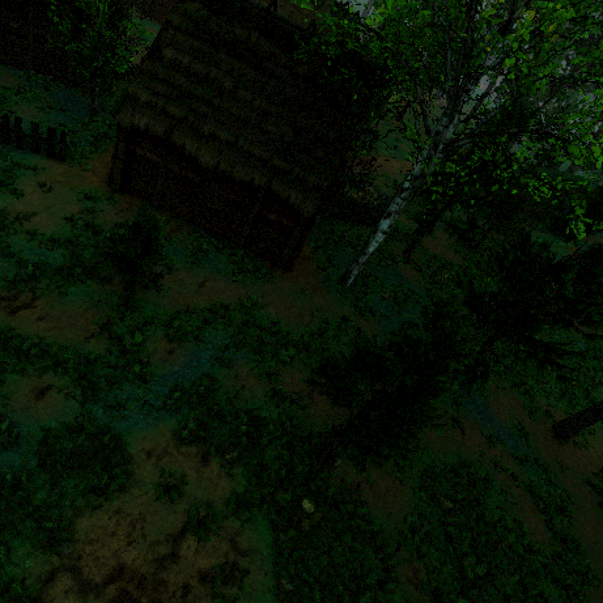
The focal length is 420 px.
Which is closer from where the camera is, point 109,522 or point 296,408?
point 109,522

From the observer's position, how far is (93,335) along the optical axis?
1179 cm

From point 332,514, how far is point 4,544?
7139 millimetres

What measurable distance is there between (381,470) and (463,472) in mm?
3084

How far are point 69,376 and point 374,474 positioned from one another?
351 inches

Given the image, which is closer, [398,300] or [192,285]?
[192,285]

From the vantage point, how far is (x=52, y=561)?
290 inches

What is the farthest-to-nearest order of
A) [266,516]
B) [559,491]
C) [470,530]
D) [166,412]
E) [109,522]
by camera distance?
[559,491] → [470,530] → [166,412] → [266,516] → [109,522]

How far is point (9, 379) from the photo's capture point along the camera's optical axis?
9.59 m

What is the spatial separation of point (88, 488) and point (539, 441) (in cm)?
1766

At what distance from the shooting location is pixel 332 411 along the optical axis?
532 inches

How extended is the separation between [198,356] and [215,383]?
109cm

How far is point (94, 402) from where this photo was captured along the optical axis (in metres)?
10.3

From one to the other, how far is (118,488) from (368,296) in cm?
1313

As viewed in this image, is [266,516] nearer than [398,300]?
Yes

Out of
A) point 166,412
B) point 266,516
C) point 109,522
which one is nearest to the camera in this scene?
point 109,522

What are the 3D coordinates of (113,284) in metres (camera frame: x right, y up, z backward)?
(-6.25, 0.56, -13.47)

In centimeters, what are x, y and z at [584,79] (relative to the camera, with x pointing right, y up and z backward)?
(894, 708, -1388)

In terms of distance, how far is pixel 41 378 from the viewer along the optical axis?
10.00 metres

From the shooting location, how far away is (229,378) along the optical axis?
41.7 feet

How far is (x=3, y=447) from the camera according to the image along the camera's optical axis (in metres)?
8.48

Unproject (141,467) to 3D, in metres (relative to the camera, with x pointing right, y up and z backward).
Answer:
(-3.74, -3.87, -9.55)

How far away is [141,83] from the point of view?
600 inches
